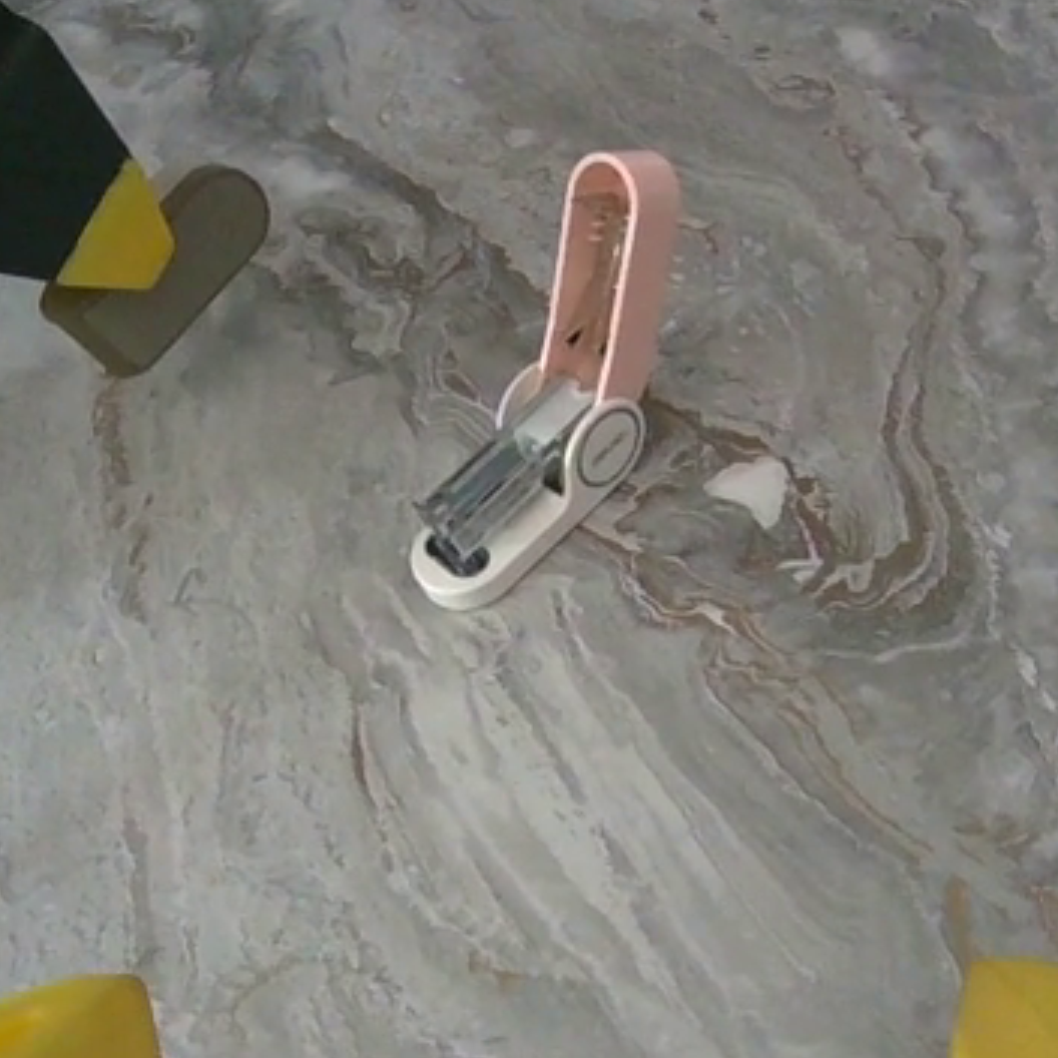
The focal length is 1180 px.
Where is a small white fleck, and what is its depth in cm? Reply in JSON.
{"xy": [749, 488], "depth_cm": 28.3}
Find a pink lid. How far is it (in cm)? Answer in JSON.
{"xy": [614, 247], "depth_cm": 26.9}
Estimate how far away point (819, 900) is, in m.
0.22
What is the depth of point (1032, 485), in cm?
26.2
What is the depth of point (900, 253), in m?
0.32
